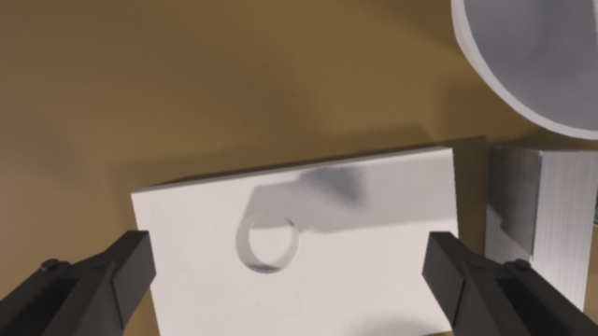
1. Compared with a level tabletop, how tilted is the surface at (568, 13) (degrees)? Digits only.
59
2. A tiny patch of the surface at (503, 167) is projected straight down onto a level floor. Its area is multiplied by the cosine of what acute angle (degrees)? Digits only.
90
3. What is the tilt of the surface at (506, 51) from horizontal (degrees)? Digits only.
0
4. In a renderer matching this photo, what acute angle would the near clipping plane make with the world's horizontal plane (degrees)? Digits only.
8
